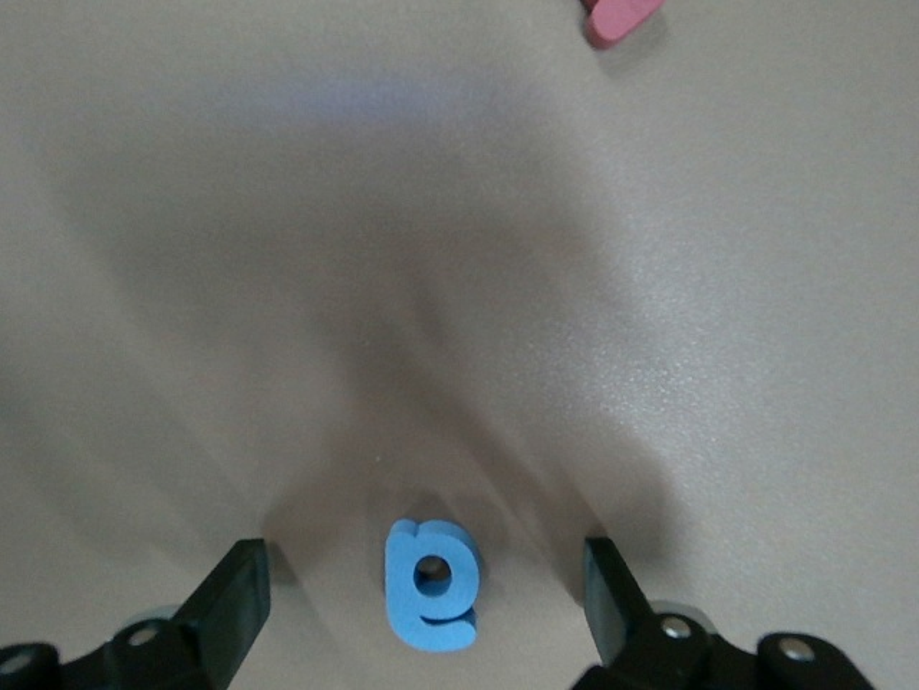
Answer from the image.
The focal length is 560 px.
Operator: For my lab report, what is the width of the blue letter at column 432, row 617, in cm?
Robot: Something like 2.3 centimetres.
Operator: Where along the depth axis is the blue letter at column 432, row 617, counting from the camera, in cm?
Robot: Its depth is about 13.7 centimetres.
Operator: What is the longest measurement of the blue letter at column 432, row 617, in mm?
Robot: 33 millimetres or so.
